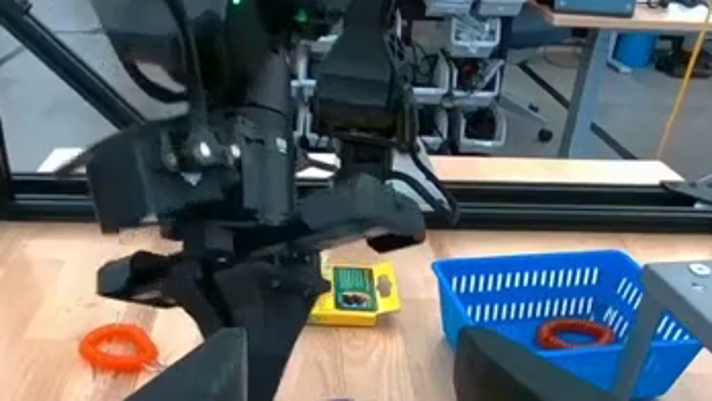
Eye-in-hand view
The distance between the lens and the surface at x=359, y=148 is 63.9 centimeters.
The image puts the surface at x=31, y=291 at a depth of 50.8 centimeters.
The estimated distance from the surface at x=111, y=15 to the surface at x=25, y=146 is 270.2 centimeters.
Relative to the camera, the surface at x=25, y=146 sits at a depth of 265.0 centimeters.
Of the surface at x=46, y=88 and the surface at x=445, y=365, the one nearer the lens is the surface at x=445, y=365.
Comparing the surface at x=418, y=383 with the surface at x=111, y=15, the nearer to the camera is the surface at x=111, y=15.
In the real scene, the surface at x=359, y=148 and the surface at x=445, y=365 are separated by 24.4 centimeters, point to point.
